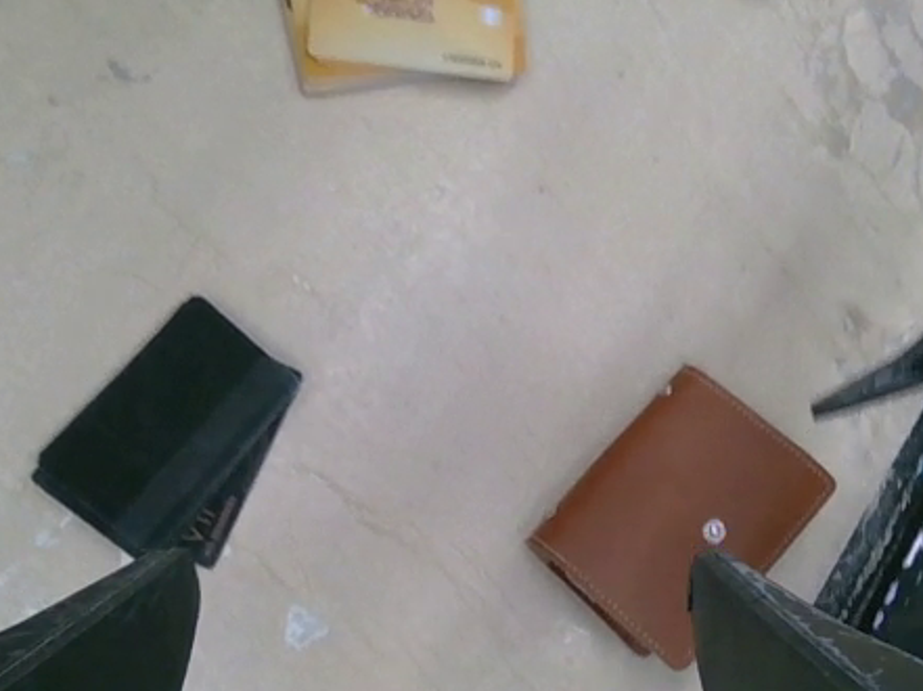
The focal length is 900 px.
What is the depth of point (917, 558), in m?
0.408
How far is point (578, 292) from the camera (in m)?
0.391
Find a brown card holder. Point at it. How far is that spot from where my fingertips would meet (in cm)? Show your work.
Where the fingertips would meet: pixel (438, 570), depth: about 14.8 cm
Brown card holder: pixel (704, 482), depth: about 36.6 cm
Forward = object depth - fingertip depth = 36.6 - 14.8 = 21.8 cm
Right of the fingertips: about 9.6 cm
Down from the fingertips: about 0.0 cm
Total distance = sqrt(forward^2 + right^2 + down^2) = sqrt(21.8^2 + 9.6^2 + 0.0^2) = 23.8 cm
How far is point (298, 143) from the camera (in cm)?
37.2
